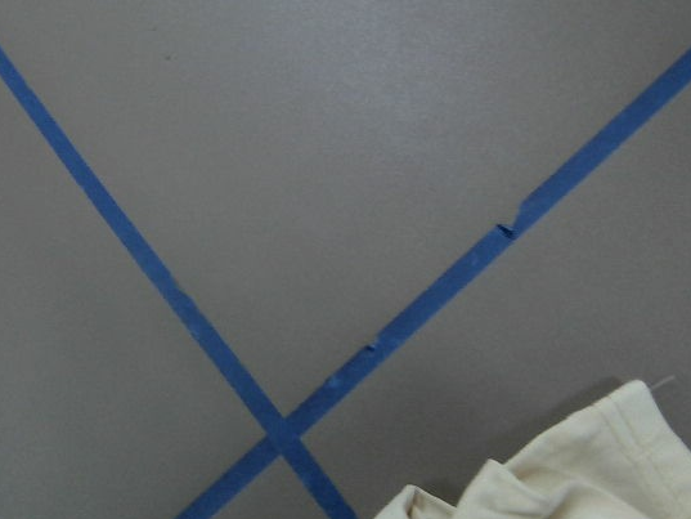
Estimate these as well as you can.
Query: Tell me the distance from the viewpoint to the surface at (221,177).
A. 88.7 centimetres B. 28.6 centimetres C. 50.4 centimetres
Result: B
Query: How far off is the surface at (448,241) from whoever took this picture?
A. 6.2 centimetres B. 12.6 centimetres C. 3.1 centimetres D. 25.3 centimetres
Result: D
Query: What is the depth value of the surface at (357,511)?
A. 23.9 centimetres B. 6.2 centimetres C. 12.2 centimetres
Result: A
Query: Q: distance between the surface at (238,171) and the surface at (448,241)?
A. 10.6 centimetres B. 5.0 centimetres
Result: A
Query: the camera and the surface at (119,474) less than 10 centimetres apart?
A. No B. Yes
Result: A
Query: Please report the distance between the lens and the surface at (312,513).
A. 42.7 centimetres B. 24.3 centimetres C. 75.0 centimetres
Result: B
